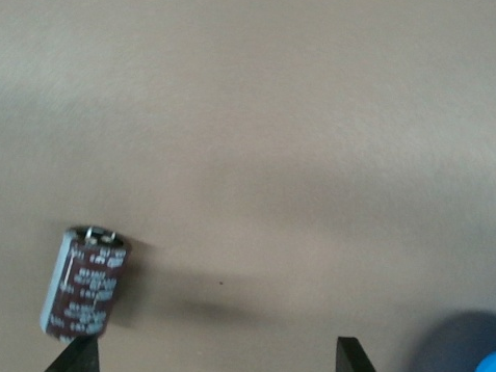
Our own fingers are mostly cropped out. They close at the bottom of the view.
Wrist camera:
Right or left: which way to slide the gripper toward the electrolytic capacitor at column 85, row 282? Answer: That's left.
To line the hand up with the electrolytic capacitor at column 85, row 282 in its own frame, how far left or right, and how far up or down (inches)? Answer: You'd move 2.2 in left and 1.1 in up.
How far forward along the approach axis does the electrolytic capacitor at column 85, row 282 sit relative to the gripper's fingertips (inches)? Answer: 0.4 in along the approach axis.
